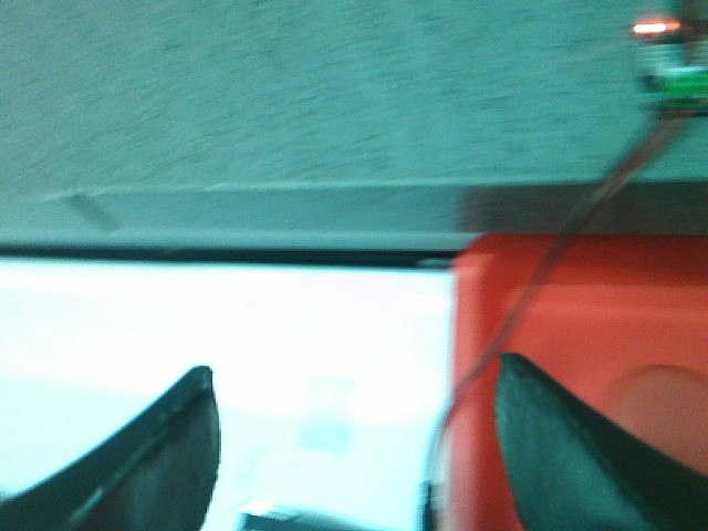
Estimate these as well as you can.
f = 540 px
From the camera's point of view, is the spot at pixel 188,481 more than 4.5 centimeters away?
A) Yes B) No

A

I want the one farther from the camera, the spot at pixel 76,217 or the spot at pixel 614,183.
A) the spot at pixel 614,183 B) the spot at pixel 76,217

B

How far is the spot at pixel 491,123 from me, looking through this camera?
A) 43.8 centimeters B) 23.3 centimeters C) 154.5 centimeters D) 82.2 centimeters

B

